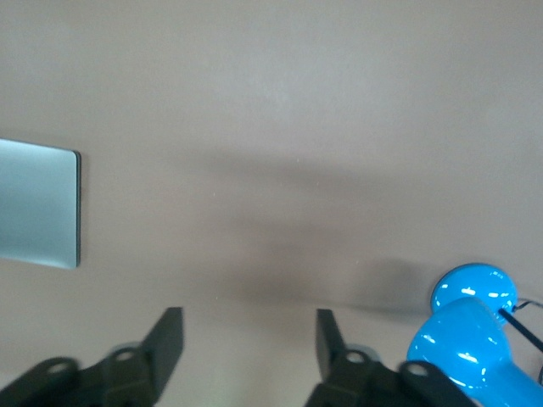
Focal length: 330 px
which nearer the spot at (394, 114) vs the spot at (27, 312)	The spot at (394, 114).
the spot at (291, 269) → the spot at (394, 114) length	30.3 centimetres.
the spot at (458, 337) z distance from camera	34.0 centimetres.
